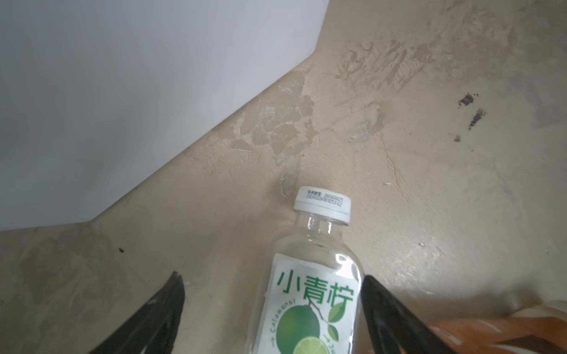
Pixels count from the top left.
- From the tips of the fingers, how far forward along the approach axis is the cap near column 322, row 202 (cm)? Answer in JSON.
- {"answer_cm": 4.7}
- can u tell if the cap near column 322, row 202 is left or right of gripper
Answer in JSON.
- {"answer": "right"}
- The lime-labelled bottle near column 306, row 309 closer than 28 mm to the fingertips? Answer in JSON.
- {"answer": false}
